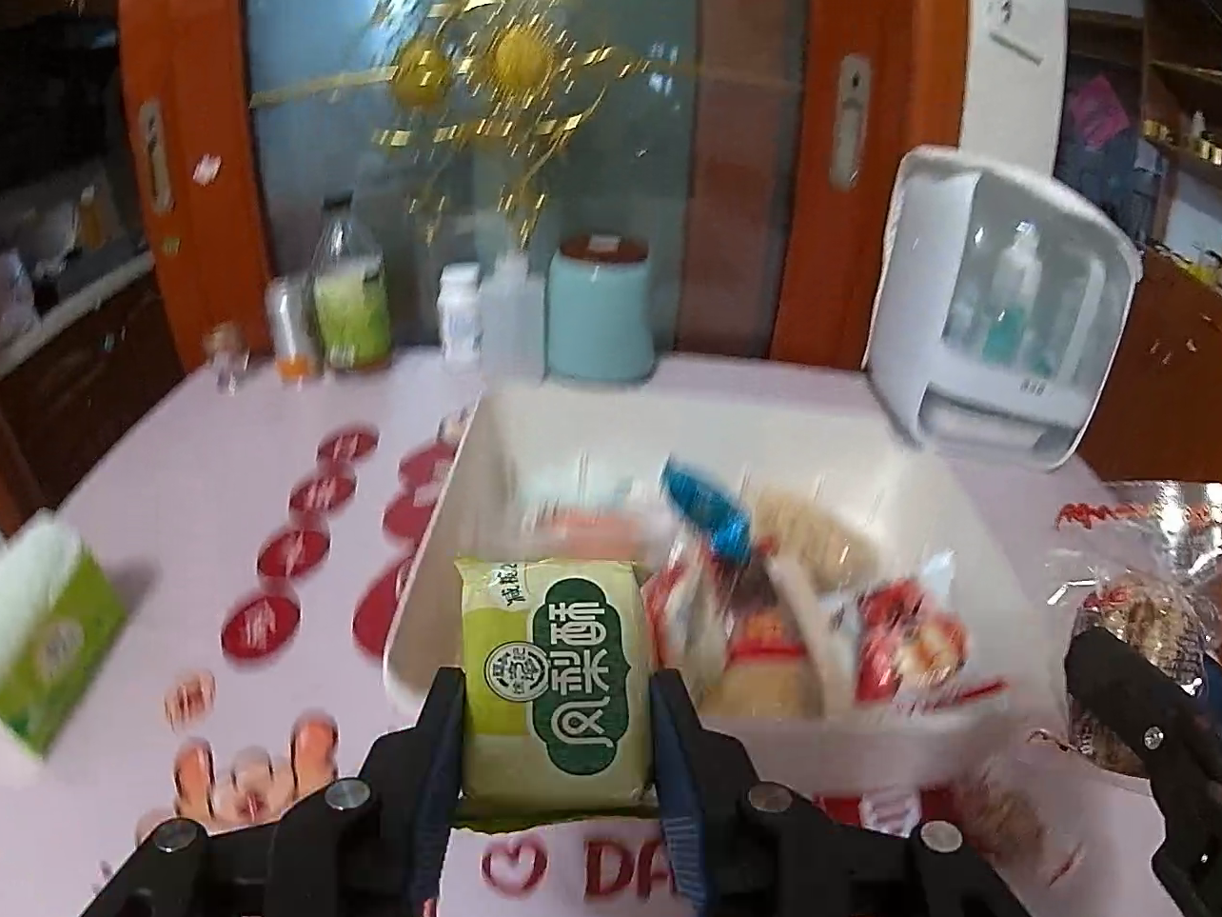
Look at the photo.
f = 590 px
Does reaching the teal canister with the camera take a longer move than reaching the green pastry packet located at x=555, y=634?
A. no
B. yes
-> B
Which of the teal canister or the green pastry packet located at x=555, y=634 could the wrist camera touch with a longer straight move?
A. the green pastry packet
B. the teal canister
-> B
